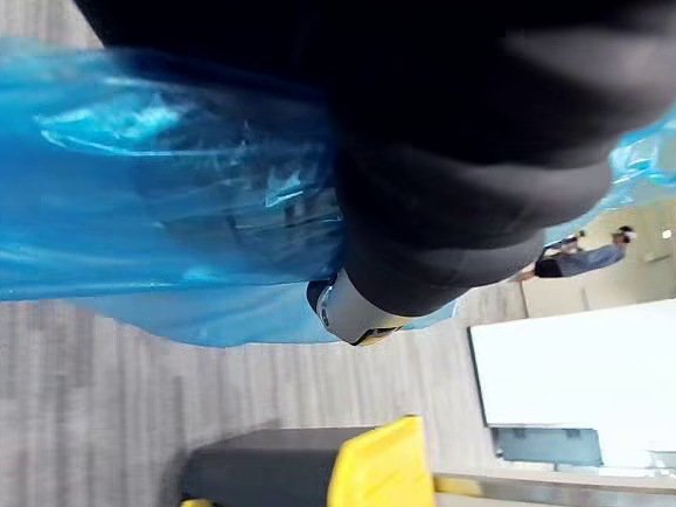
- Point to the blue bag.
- (138, 193)
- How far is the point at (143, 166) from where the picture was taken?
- 3.4 in.
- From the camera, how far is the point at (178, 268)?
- 4.9 in.
